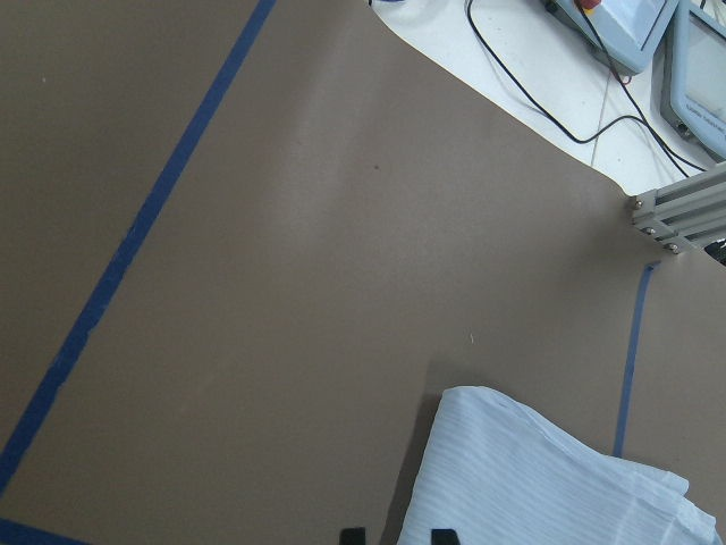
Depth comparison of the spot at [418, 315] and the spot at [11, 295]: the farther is the spot at [418, 315].
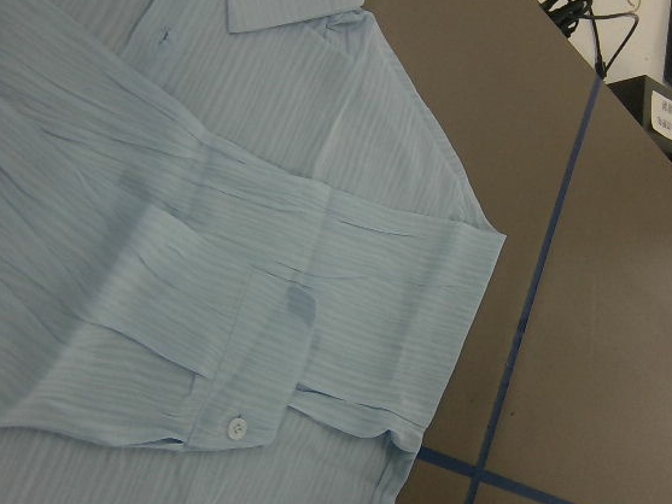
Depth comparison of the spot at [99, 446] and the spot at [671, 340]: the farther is the spot at [671, 340].
